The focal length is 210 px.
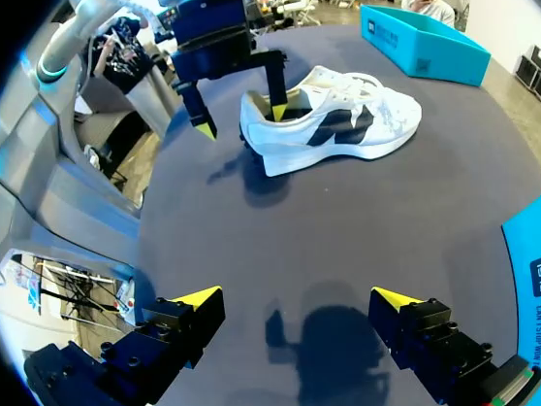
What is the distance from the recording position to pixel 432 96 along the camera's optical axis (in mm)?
307

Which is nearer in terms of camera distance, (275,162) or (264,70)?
(275,162)

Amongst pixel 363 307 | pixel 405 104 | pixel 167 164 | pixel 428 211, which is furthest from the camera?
pixel 167 164

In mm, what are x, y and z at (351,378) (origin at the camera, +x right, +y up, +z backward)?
(86, -203, -157)

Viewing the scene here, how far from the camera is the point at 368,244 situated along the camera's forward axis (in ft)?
0.738

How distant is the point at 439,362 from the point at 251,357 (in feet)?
0.771

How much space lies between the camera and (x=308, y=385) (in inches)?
6.54

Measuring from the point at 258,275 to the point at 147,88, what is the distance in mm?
1585

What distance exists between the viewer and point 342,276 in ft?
0.714

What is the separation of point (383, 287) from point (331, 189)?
148mm

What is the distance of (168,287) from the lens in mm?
275

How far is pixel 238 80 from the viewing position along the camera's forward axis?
497mm

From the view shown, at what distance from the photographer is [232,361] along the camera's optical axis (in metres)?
0.202

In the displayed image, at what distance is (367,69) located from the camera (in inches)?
15.52

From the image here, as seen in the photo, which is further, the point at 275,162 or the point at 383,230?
the point at 275,162

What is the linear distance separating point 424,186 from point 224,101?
46.5 centimetres

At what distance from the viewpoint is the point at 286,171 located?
296 millimetres

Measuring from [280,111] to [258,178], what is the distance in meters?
0.109

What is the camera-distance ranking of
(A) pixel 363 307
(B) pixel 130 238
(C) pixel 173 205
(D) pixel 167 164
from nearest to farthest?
(A) pixel 363 307, (C) pixel 173 205, (D) pixel 167 164, (B) pixel 130 238

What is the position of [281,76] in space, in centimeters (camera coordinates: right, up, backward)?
(0.8, 15.2, -21.1)

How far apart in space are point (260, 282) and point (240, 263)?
37 mm

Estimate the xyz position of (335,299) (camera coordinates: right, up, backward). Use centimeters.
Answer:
(7.4, -11.2, -20.8)

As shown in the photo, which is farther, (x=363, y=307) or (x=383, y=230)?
(x=383, y=230)
